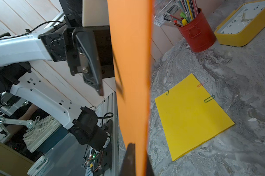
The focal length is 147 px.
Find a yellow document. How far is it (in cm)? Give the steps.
Pixel: (190, 117)
Edges: (163, 129), (213, 98)
Size in the image = √((213 − 163)² + (129 − 98)²) = 59 px
Real size ≈ 15.0 cm
Depth = focal length × real size ÷ size in the image = 147 × 15.0 ÷ 59 = 37.4 cm
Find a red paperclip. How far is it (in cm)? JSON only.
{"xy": [200, 85], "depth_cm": 42.2}
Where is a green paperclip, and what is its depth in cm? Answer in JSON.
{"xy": [209, 98], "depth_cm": 37.2}
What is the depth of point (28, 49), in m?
0.308
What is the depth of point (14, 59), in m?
0.333
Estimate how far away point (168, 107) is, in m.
0.443
